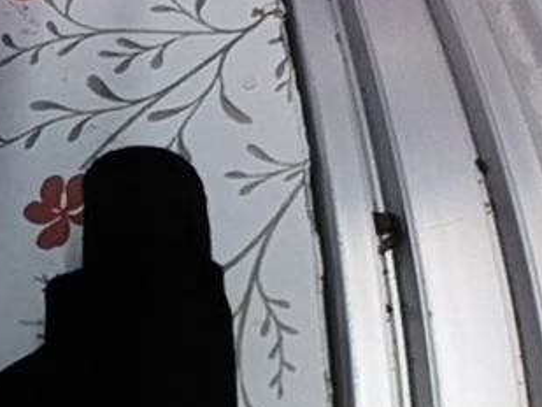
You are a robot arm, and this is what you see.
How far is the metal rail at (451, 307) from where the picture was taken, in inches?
About 5.0 inches from the camera.

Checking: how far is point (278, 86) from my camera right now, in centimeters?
Somewhere near 15.1 centimeters.

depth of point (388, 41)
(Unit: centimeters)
Looks like 16.3 centimeters.

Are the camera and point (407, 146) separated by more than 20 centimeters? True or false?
False

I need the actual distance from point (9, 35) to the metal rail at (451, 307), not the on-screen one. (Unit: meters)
Around 0.136 meters.

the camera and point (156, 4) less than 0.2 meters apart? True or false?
True

